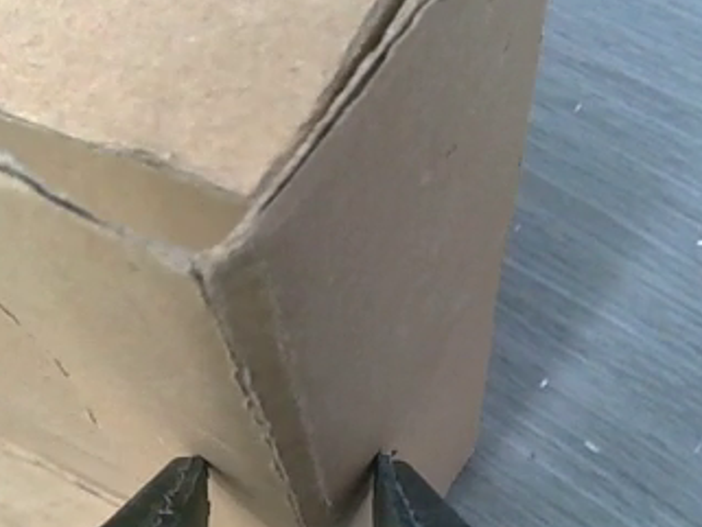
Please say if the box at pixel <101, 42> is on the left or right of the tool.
left
